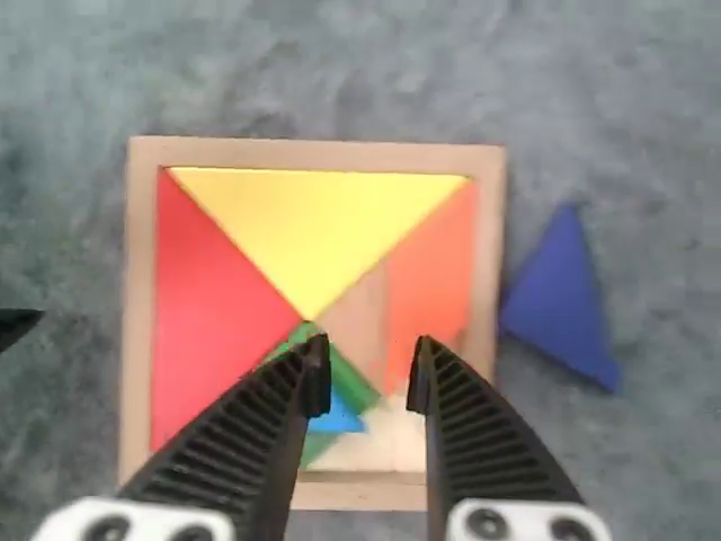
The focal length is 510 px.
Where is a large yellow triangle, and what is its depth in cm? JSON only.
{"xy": [309, 219], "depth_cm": 16.8}
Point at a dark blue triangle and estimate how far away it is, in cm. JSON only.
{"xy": [559, 298], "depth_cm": 16.6}
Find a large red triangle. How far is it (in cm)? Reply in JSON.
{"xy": [210, 310], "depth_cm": 16.9}
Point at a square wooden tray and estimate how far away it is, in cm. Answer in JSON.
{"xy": [492, 258], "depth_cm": 16.5}
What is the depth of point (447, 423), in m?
0.10
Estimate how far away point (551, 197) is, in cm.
17.3
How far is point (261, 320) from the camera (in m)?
0.17
